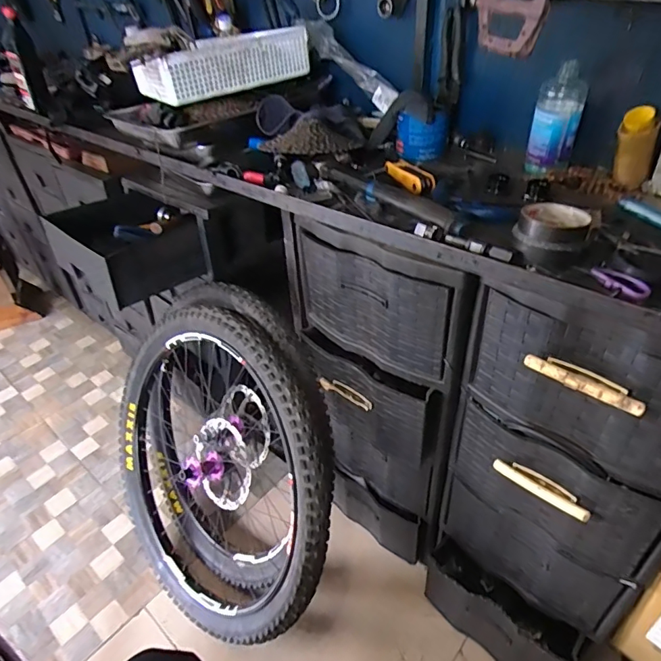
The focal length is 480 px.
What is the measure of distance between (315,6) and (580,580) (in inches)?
47.07

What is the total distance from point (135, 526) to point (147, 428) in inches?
9.77

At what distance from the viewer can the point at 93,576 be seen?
118.5 cm

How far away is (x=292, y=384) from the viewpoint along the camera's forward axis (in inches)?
32.80

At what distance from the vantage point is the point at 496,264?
22.91 inches

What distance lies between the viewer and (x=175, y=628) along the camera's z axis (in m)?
1.054

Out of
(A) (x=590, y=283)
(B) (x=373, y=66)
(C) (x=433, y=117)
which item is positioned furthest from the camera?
(B) (x=373, y=66)

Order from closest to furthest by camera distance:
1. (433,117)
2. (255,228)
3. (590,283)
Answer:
(590,283)
(433,117)
(255,228)

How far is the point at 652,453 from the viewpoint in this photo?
0.590m

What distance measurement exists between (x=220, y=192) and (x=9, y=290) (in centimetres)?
136.6

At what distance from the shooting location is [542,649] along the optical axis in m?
0.873

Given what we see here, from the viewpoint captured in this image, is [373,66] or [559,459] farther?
[373,66]

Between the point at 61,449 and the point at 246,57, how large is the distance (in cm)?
124.8

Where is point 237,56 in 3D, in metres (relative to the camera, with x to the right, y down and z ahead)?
(-0.174, -0.514, 0.903)

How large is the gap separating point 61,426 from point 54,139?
2.808ft

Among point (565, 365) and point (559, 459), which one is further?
point (559, 459)

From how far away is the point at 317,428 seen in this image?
82.8cm

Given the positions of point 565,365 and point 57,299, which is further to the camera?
point 57,299

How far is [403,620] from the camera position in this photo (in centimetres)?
108.0

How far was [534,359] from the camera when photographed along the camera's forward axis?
0.618 meters

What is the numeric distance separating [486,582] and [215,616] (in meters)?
0.564

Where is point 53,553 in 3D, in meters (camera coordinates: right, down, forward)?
(-0.699, 0.562, 1.216)

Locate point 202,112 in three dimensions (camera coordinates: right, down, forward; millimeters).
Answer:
(-249, -424, 936)
